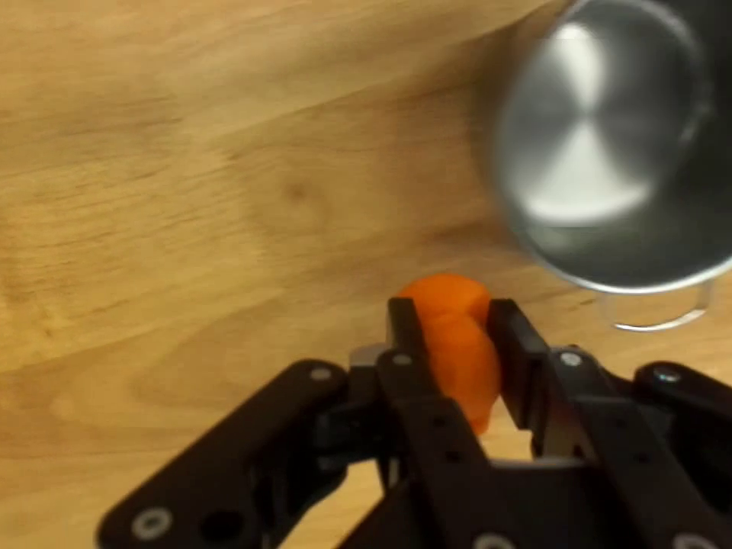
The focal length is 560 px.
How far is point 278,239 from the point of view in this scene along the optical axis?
247 mm

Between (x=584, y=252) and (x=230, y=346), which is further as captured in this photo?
(x=230, y=346)

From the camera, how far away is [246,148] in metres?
0.231

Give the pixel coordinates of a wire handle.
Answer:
(654, 328)

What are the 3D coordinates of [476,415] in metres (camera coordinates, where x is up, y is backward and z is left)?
(-0.038, -0.150, -0.030)

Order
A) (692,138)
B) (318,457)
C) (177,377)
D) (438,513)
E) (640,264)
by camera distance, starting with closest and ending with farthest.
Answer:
(438,513) → (318,457) → (640,264) → (692,138) → (177,377)

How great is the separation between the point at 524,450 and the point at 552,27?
0.214 m

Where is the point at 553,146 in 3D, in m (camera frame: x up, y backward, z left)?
(0.051, -0.227, -0.075)

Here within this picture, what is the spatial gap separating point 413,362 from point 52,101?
19.2 cm

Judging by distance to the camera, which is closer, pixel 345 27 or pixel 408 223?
pixel 345 27

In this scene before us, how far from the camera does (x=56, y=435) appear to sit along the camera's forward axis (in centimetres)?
29.3

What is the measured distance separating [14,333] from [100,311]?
0.047 meters

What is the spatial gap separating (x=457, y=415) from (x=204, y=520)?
1.77 inches

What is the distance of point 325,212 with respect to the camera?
241 mm

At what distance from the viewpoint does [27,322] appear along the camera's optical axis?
0.266 meters

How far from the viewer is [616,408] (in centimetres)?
10.2

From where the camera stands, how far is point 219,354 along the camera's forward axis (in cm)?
27.1

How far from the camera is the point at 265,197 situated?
9.41 inches

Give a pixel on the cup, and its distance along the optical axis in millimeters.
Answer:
(723,160), 204 millimeters
